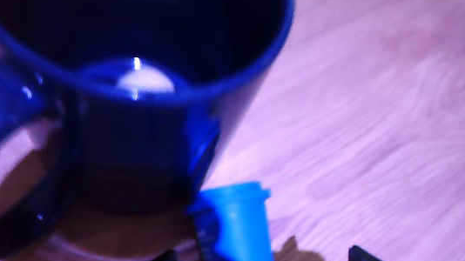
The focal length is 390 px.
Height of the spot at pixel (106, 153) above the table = 63 mm
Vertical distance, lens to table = 169 mm
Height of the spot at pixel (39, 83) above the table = 88 mm
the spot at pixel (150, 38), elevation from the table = 28 mm
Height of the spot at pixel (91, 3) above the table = 45 mm
